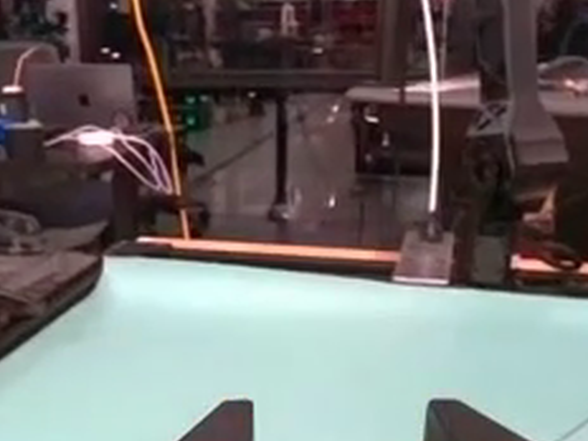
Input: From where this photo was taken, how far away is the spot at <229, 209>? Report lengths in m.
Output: Its depth is about 3.505 meters.
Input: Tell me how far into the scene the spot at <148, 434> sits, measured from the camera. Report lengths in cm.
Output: 49.7 centimeters from the camera.
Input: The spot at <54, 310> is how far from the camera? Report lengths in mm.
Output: Maybe 684 millimeters.
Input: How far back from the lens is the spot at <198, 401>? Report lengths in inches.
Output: Estimated at 21.4 inches.
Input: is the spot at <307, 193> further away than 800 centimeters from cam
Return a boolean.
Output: False
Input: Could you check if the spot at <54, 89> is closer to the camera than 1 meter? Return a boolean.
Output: False
